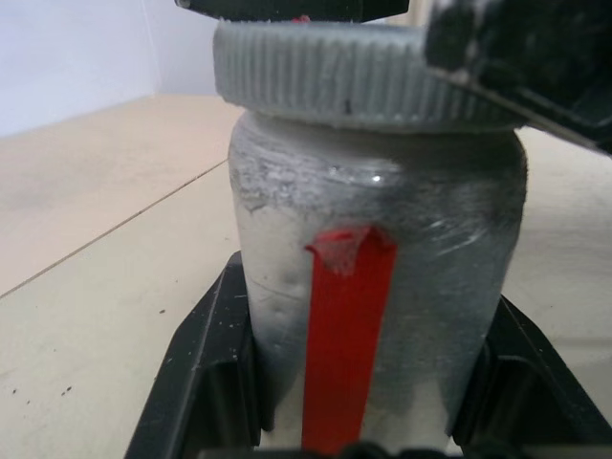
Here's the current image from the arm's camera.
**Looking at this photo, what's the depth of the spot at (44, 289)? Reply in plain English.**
It's 231 mm away.

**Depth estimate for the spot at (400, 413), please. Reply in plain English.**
61 mm.

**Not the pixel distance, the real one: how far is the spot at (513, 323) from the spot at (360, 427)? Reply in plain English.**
Straight line: 32 mm.

